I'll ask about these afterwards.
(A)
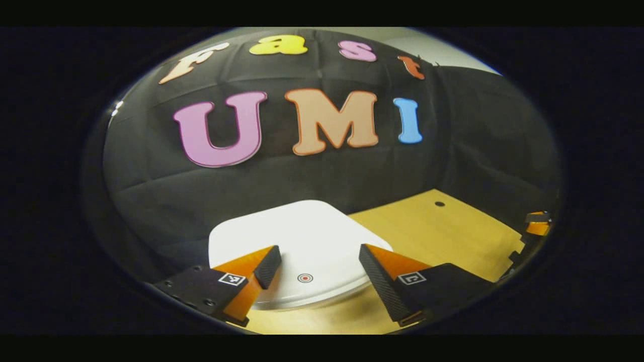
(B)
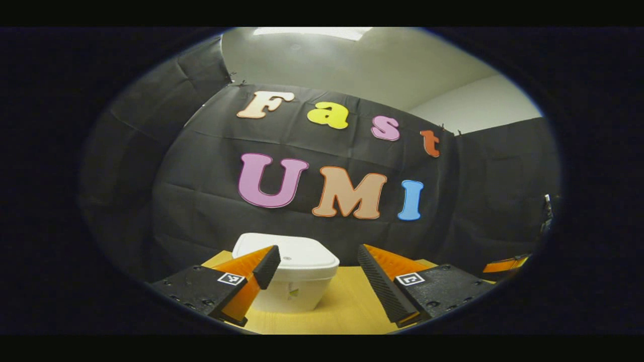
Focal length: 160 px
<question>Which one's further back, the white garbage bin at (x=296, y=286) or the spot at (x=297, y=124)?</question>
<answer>I think the spot at (x=297, y=124).</answer>
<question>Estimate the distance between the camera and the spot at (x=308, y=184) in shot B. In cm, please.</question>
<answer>The spot at (x=308, y=184) in shot B sits about 72.3 cm away.</answer>
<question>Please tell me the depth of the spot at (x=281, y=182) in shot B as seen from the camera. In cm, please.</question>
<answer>I'd estimate 70.7 cm.</answer>
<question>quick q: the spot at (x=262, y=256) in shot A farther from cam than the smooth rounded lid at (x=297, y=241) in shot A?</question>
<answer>No.</answer>
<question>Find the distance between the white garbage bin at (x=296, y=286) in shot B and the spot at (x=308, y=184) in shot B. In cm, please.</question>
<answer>About 53.2 cm, straight-line.</answer>
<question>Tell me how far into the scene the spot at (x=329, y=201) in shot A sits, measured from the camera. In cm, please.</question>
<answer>I'd say 64.1 cm.</answer>
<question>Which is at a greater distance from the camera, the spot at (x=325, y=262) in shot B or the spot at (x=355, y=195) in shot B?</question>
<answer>The more distant is the spot at (x=355, y=195) in shot B.</answer>
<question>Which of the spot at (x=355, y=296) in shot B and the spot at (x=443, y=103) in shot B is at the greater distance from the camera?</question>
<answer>The spot at (x=443, y=103) in shot B, I'd say.</answer>
